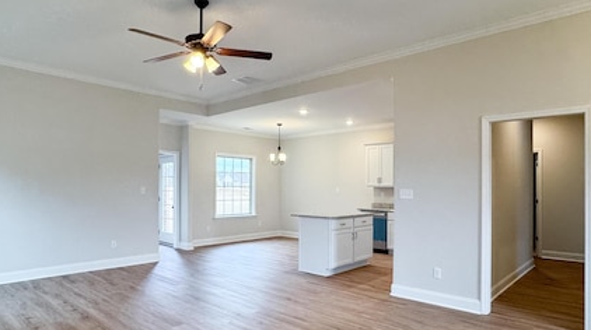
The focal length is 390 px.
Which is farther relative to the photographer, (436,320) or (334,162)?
(334,162)

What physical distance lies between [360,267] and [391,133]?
3374mm

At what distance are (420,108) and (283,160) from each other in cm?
548

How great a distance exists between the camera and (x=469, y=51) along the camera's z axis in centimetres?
423

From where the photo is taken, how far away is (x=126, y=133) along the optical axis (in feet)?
20.7

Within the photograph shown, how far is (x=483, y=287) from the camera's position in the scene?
4017 mm

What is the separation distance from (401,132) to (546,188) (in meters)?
4.57

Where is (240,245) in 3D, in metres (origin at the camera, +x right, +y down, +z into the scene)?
(-1.24, 1.80, 8.61)

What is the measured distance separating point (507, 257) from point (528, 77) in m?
2.54

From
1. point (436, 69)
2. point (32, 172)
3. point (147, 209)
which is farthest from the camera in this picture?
point (147, 209)

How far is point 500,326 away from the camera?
3.69 metres

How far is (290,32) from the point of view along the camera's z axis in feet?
13.8

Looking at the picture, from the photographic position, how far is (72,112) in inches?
225

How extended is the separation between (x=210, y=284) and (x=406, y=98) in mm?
3457

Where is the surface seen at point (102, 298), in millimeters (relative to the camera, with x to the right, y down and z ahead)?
(-2241, 1554, 4438)

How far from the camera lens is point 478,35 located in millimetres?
4156

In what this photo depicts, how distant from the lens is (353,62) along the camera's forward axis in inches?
201

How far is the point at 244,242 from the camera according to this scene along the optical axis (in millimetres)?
9029

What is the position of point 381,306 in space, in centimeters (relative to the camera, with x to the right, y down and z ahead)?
(94, 155, 424)

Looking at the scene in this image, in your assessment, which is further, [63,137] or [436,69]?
[63,137]

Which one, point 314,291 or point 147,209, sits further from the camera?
point 147,209

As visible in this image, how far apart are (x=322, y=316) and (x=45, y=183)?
4288mm

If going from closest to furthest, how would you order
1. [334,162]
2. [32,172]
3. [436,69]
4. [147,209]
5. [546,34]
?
1. [546,34]
2. [436,69]
3. [32,172]
4. [147,209]
5. [334,162]
